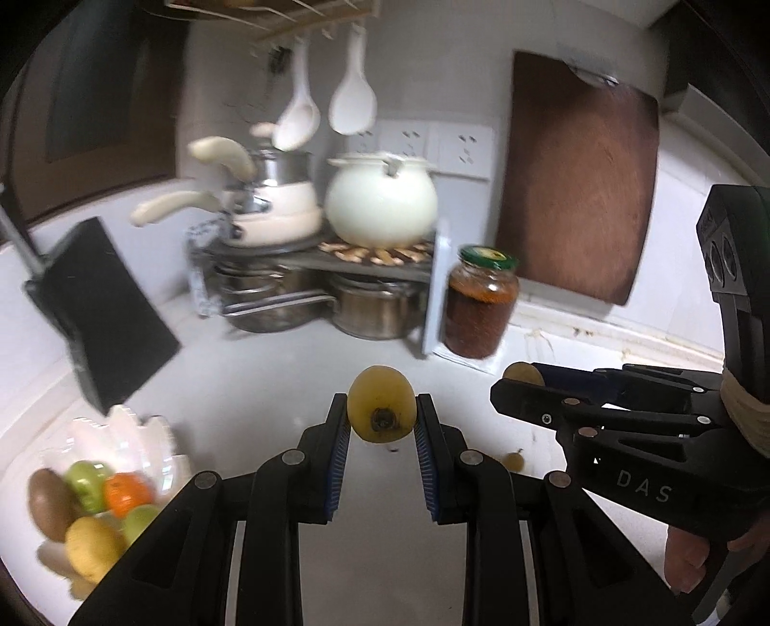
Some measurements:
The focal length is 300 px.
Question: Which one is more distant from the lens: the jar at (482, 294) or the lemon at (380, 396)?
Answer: the jar

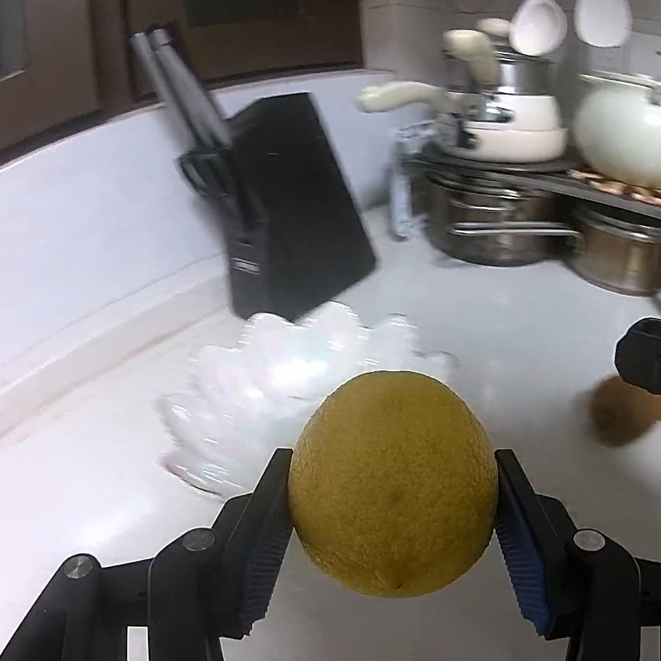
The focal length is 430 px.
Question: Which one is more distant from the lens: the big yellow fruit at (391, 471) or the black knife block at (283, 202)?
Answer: the black knife block

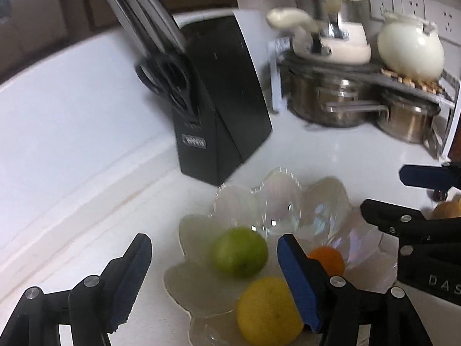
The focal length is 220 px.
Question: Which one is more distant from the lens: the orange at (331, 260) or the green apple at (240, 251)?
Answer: the green apple

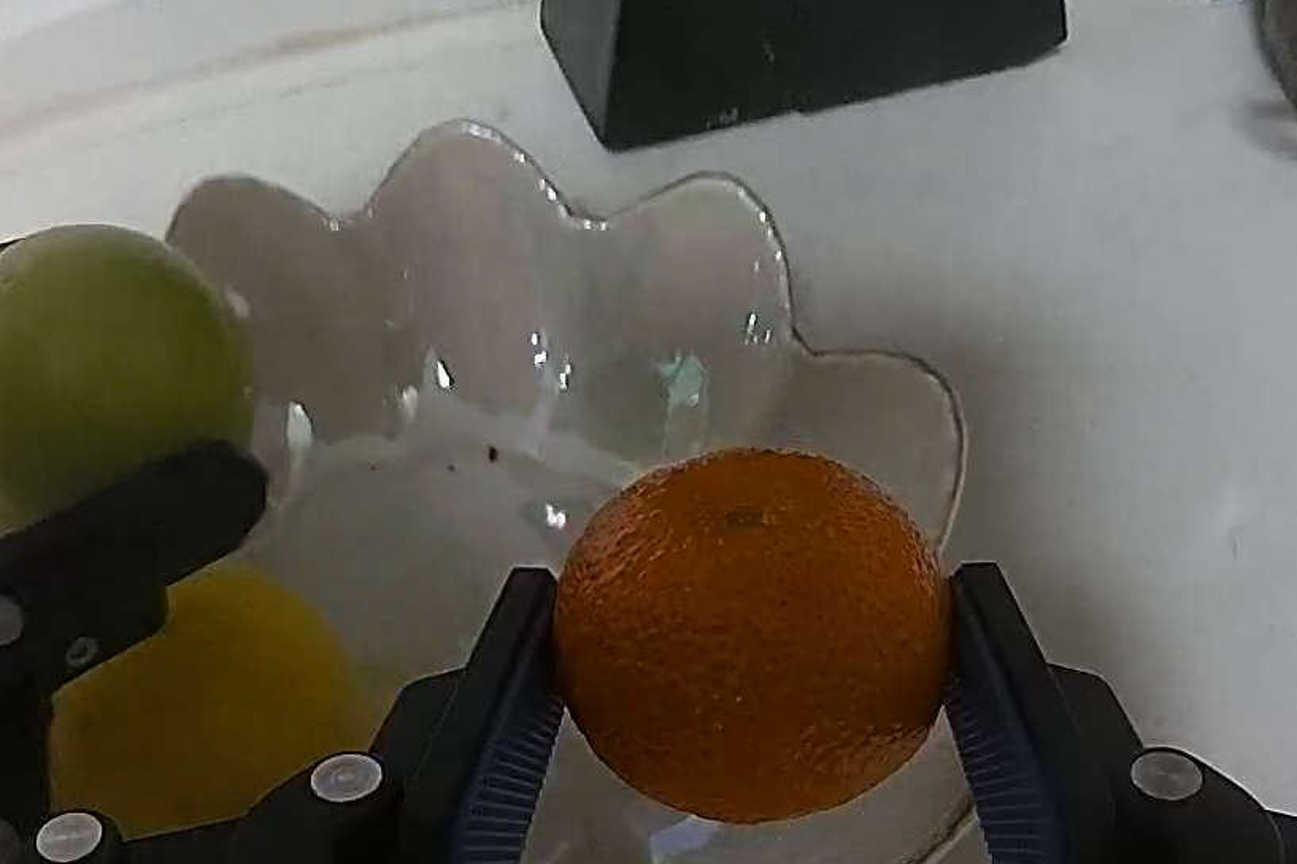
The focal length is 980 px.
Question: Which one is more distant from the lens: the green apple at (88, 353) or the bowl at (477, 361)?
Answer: the bowl

